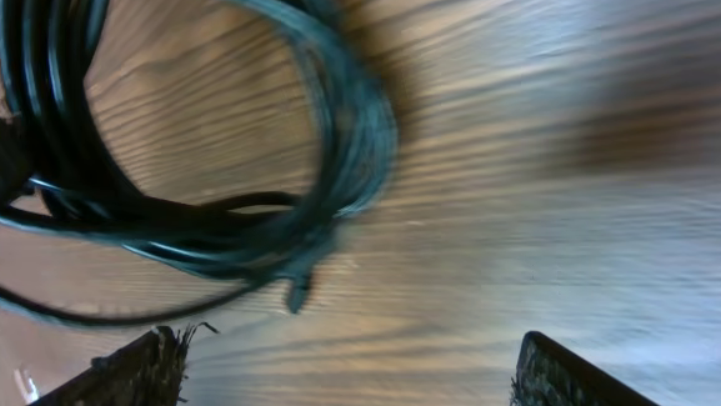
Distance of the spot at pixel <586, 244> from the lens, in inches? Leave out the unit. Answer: 5.2
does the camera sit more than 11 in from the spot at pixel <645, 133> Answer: no
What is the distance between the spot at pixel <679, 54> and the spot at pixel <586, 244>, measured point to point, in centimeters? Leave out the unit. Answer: 6.0
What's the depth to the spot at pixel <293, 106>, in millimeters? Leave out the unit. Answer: 177
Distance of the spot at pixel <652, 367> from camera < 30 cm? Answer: yes
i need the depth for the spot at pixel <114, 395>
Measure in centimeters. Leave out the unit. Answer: 6.5
